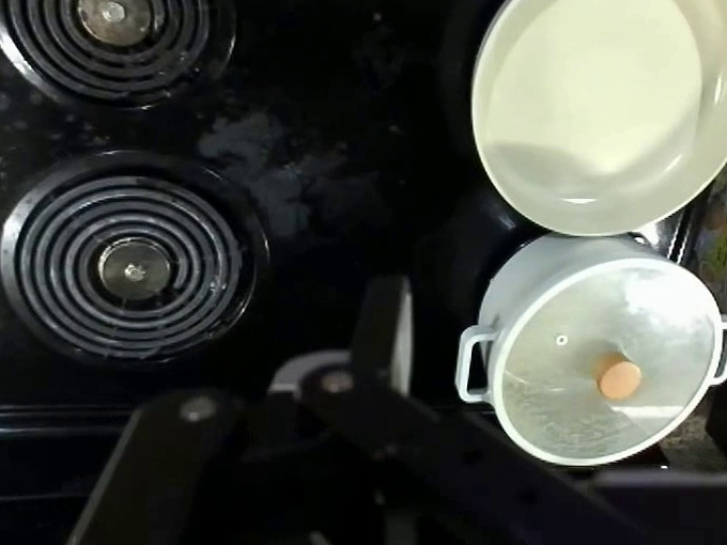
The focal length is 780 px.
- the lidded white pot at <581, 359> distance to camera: 79 centimetres
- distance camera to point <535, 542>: 8 centimetres
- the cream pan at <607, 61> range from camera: 74 centimetres
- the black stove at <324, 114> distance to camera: 75 centimetres
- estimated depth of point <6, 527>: 73 centimetres
